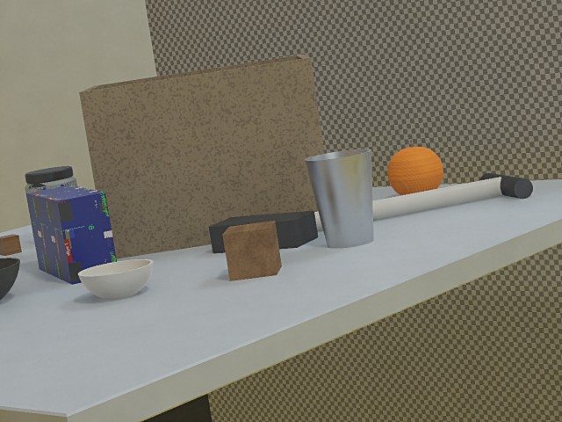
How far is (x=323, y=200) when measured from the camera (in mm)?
1661

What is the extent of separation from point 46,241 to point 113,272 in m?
0.200

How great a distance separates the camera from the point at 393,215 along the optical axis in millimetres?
1840

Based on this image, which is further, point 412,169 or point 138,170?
point 412,169

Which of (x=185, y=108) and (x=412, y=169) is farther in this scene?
(x=412, y=169)

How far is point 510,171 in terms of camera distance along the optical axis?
2138 millimetres

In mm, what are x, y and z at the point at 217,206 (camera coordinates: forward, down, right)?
(1842, -6, -83)

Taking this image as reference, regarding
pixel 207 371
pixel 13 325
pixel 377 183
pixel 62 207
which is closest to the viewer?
pixel 207 371

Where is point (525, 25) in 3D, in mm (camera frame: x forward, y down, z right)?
(2072, -270, 357)

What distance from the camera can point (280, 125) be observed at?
1.831 meters

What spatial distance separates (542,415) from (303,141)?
0.655 meters

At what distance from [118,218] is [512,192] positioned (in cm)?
51.2

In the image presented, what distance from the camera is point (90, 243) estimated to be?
5.583ft

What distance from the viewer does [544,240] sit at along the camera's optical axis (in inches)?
64.05

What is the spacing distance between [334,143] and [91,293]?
0.820 meters

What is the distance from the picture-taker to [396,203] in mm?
1834

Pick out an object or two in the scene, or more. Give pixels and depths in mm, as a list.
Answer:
- box (70, 230): 1691 mm
- hammer (450, 196): 1853 mm

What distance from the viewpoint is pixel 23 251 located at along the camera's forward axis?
80.91 inches
